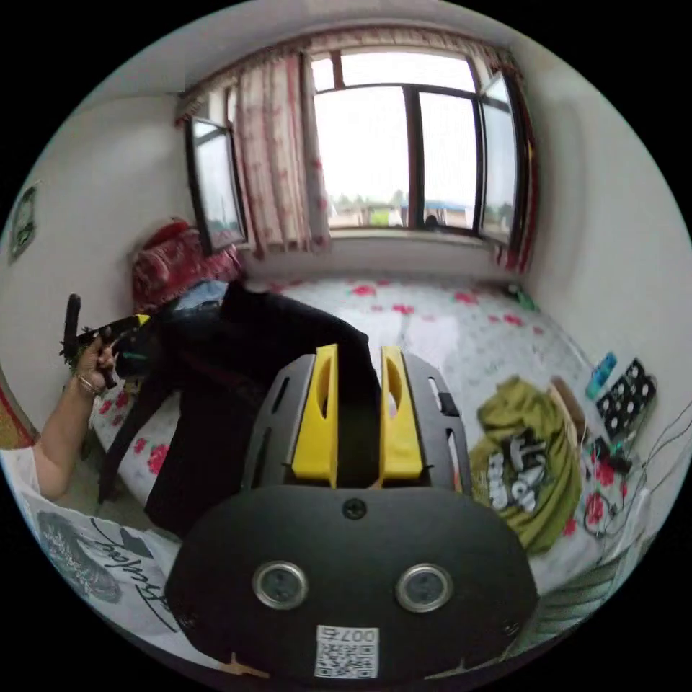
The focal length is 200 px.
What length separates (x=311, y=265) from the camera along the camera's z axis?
2.102 meters

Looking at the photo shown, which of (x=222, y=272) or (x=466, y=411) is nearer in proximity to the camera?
(x=466, y=411)

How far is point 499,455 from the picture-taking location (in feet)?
1.735

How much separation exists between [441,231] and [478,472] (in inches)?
89.22

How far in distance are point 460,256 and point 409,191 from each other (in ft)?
2.846

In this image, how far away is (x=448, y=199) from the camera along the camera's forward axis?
166.2 centimetres

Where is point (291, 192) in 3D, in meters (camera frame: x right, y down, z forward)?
(-0.535, -1.571, 1.578)

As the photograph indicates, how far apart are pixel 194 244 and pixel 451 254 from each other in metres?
2.629

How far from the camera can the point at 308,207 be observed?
1.666m

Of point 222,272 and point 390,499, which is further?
point 222,272

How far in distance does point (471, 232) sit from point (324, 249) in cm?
166.6

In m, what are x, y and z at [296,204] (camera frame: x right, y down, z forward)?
(-0.489, -1.462, 1.654)

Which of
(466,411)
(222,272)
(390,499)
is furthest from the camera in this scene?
(222,272)

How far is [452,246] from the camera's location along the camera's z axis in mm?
1697

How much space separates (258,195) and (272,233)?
1.519 feet

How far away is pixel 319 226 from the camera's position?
1.766 metres

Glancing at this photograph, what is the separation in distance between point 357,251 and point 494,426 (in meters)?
1.914

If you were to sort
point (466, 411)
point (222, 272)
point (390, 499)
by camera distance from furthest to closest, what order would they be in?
point (222, 272) > point (466, 411) > point (390, 499)

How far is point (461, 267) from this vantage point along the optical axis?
5.890 ft

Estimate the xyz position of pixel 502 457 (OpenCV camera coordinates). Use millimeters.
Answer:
(543, 364, 523)

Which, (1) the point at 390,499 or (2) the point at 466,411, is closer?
(1) the point at 390,499

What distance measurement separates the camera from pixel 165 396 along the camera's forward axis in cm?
84.0

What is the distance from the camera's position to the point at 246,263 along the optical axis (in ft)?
7.121
